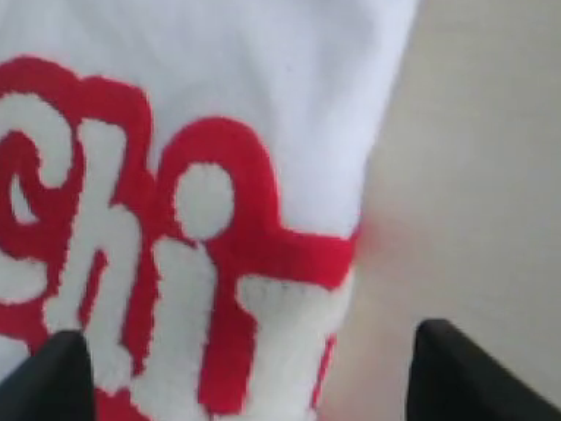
Is the spot at (343,72) more than 10 cm from where the picture was taken? Answer yes or no.
Yes.
How far back from the lens is the spot at (85,292)?
~22.2 cm.
Tell me the distance from the camera to the spot at (497,258).
~16.3 cm.
Distance from camera: which is greater, the spot at (532,138) or the spot at (13,251)?
The spot at (13,251).
how far is the spot at (532,138) from the spot at (85,292) in real life
~13.8 cm.
Work out how far the spot at (491,159) is from the camera's viewpoint.
~16.2 cm.
